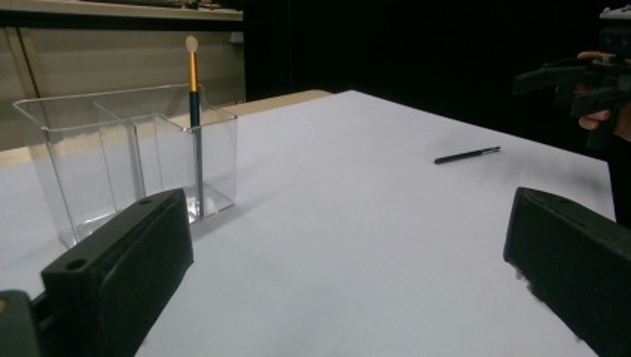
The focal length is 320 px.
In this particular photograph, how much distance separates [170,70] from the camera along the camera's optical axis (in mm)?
1609

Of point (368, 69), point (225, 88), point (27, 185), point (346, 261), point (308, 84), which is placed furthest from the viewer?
point (225, 88)

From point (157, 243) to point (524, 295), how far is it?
10.77 inches

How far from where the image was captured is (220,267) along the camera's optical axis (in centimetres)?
23.4

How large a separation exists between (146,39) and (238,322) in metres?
1.618

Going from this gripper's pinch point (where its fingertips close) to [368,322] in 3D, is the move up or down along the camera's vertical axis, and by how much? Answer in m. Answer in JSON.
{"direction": "down", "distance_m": 0.087}

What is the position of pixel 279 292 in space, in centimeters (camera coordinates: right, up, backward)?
(-2.4, -7.8, -22.0)

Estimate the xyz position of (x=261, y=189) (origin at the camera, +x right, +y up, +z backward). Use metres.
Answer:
(-0.055, -0.012, -0.333)

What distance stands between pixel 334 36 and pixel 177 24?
2.238ft

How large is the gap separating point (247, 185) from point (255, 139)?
12.8cm

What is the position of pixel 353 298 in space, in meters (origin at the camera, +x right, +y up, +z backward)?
(0.027, -0.084, -0.223)

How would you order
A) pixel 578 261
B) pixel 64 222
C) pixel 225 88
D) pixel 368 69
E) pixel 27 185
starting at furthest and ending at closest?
1. pixel 225 88
2. pixel 368 69
3. pixel 27 185
4. pixel 64 222
5. pixel 578 261

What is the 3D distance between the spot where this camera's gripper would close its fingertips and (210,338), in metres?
0.133

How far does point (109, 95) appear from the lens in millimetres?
232

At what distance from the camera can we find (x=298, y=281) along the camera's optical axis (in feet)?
0.756

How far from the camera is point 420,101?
1312mm

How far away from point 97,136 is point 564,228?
0.218 meters

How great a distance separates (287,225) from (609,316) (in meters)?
0.239

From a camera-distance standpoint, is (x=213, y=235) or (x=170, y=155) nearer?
(x=170, y=155)

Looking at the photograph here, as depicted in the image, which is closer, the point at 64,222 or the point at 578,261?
the point at 578,261

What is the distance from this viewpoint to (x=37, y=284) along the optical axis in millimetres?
202

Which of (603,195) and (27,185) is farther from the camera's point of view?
(603,195)

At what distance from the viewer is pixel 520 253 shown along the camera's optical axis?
0.278ft

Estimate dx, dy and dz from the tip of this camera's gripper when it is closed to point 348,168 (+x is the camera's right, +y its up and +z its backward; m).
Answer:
(0.032, 0.018, -0.290)

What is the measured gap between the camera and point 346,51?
1.464 meters

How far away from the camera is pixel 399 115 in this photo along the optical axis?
63.4 cm

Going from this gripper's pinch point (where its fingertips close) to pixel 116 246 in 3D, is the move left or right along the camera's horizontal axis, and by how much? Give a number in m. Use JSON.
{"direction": "left", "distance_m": 0.049}
